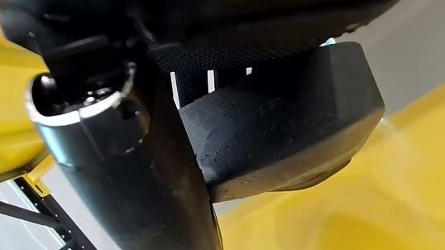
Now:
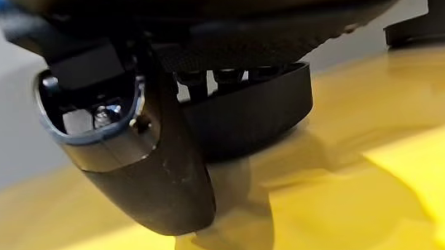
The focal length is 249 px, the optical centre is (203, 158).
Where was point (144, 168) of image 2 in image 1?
on the gripper
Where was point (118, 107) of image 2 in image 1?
moved
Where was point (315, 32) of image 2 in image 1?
on the gripper
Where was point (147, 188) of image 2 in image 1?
on the gripper
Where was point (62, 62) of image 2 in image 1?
on the gripper
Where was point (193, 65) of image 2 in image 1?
on the gripper
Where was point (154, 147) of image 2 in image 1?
on the gripper
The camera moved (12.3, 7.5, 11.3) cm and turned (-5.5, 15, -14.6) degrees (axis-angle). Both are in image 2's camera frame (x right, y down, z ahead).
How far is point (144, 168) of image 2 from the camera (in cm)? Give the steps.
In image 1: it moves with the camera, so can't triangulate
Depth by eye: about 6.1 cm
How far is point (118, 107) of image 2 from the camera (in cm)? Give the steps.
In image 1: it moved, so can't triangulate
Depth by eye: about 5.6 cm
